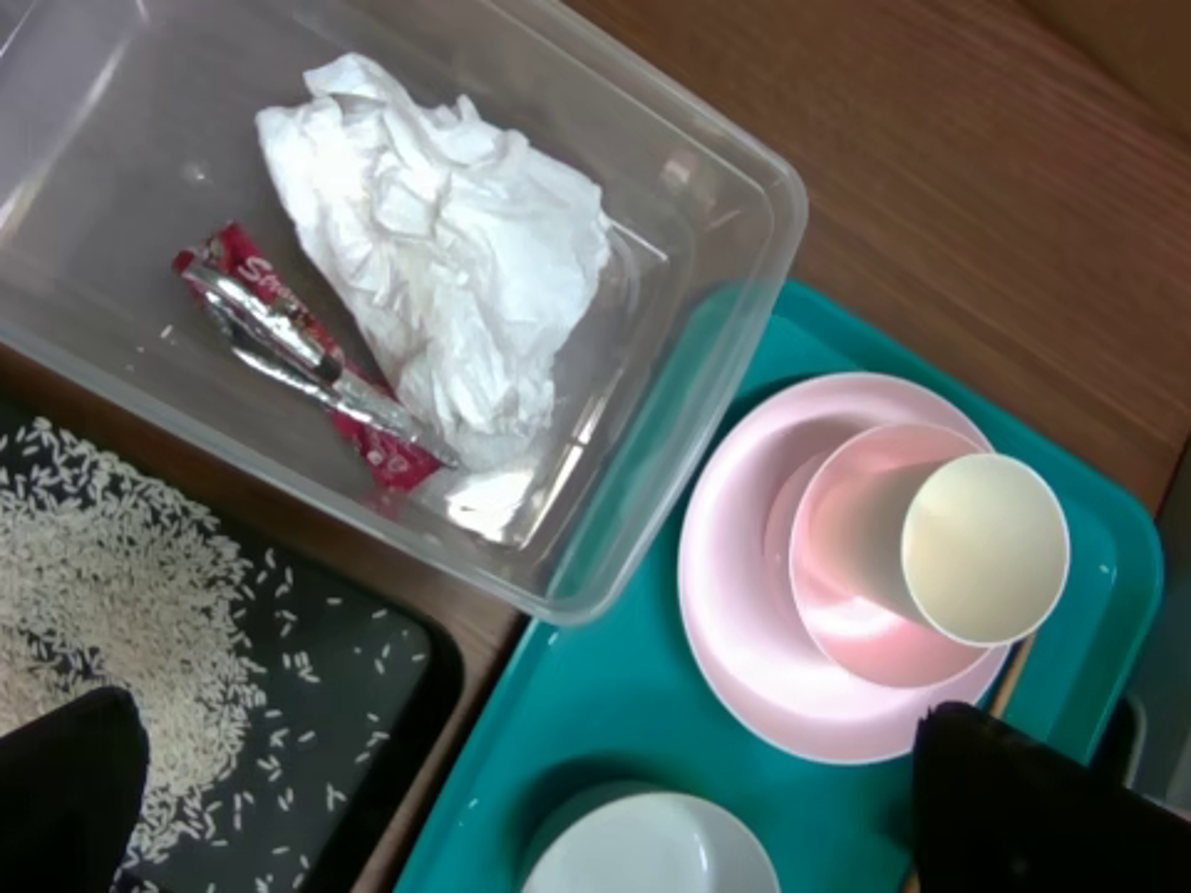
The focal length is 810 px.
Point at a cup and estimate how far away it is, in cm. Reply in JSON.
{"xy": [936, 534], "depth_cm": 32.5}
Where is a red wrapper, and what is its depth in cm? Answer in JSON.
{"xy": [400, 462], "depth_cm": 34.3}
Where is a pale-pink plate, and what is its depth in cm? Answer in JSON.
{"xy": [832, 718], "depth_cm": 39.5}
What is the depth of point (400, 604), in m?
0.362
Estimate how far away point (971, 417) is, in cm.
41.2
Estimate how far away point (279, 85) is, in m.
0.348
